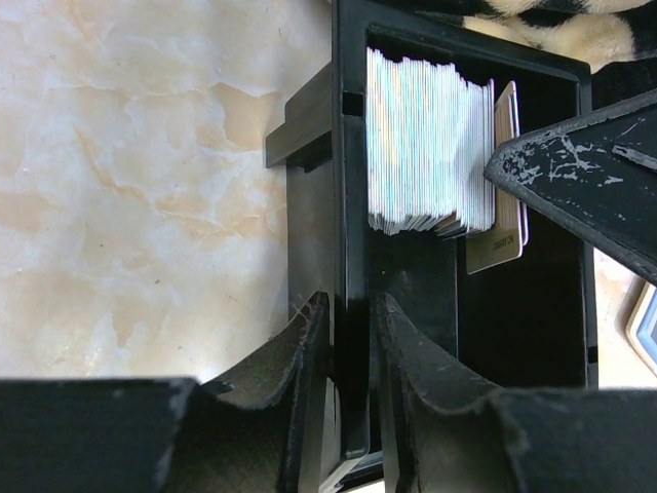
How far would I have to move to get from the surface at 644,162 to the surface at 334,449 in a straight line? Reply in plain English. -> A straight line from the surface at 644,162 to the surface at 334,449 would be 11.6 centimeters long.
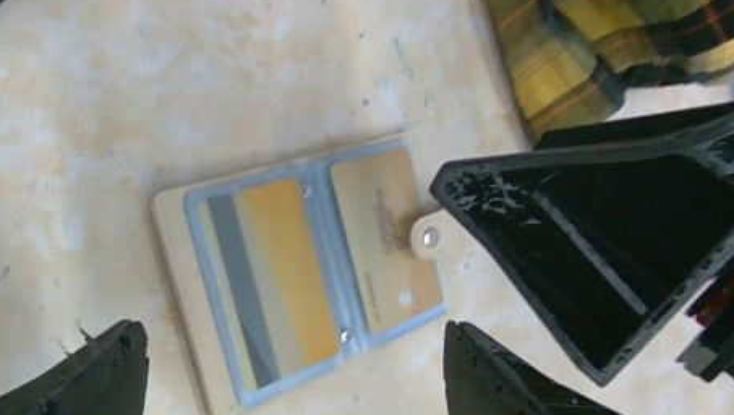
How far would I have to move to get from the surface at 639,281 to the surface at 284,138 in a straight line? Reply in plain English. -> A straight line from the surface at 639,281 to the surface at 284,138 would be 18.9 centimeters long.
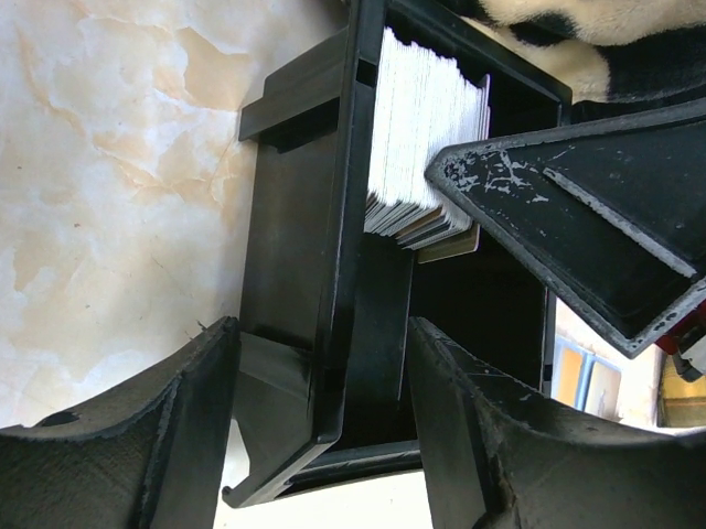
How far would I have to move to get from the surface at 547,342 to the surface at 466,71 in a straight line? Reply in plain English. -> A straight line from the surface at 547,342 to the surface at 466,71 would be 11.4 centimeters long.
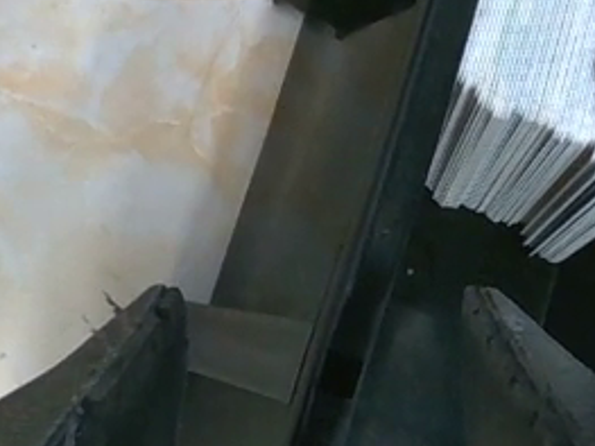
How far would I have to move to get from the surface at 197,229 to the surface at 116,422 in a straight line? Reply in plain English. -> A straight line from the surface at 197,229 to the surface at 116,422 would be 13.3 centimeters long.
